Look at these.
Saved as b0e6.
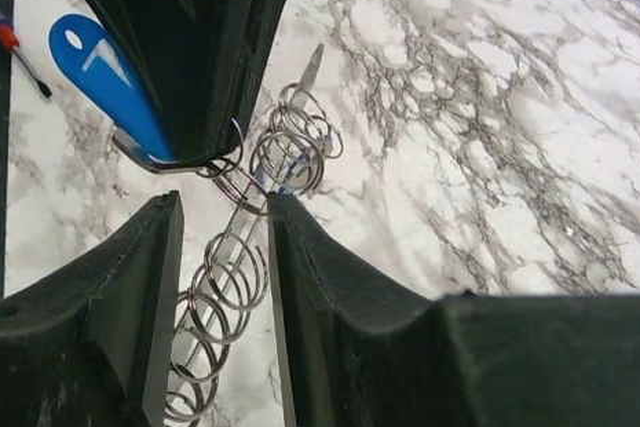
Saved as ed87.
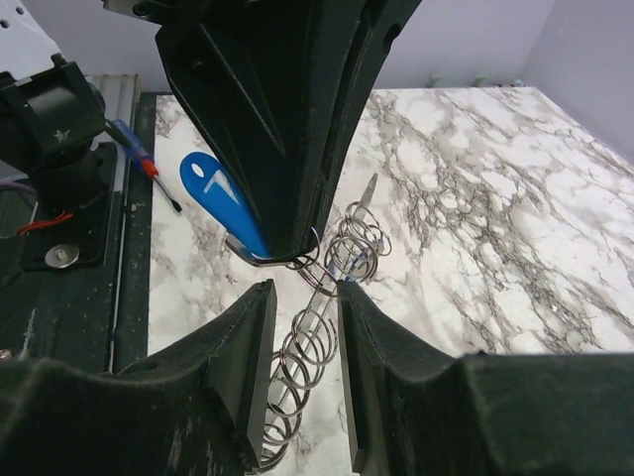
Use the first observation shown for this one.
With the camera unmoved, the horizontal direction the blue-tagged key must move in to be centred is right.
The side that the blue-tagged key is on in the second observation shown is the left.
